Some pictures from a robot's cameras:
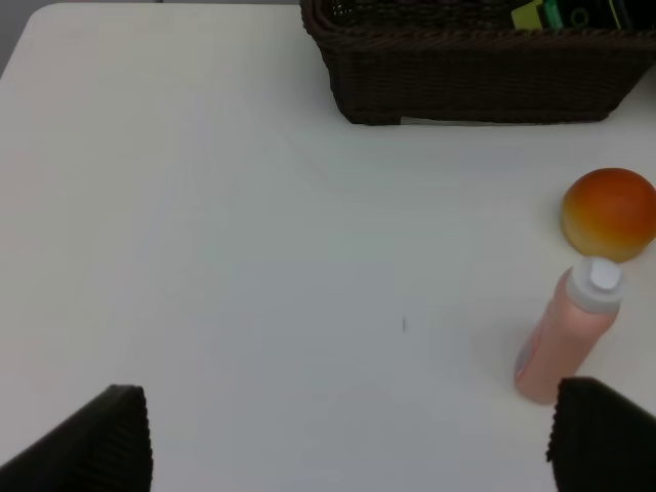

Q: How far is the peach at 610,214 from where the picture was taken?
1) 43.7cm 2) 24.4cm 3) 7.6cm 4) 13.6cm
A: 1
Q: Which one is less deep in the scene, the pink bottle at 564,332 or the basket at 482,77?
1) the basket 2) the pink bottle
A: 2
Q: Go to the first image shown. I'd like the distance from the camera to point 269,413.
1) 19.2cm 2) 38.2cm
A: 2
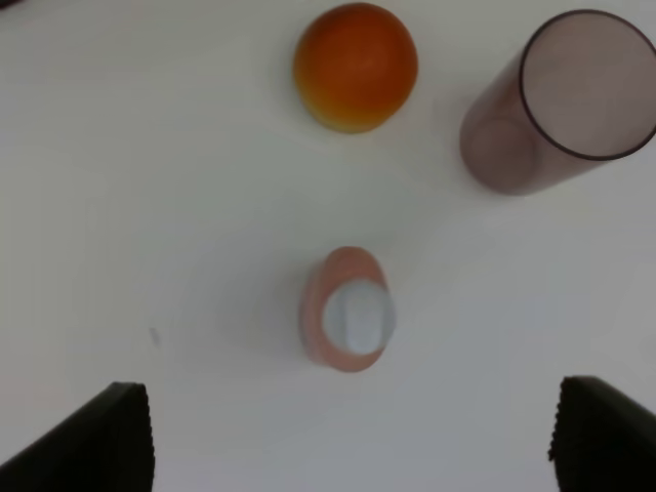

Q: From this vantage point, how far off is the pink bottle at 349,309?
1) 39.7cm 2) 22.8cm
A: 2
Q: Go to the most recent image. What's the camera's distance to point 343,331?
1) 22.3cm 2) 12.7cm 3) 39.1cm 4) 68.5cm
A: 1
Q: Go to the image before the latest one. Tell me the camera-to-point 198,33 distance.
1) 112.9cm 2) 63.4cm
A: 2
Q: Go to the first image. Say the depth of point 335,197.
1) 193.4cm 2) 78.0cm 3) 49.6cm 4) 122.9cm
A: 3
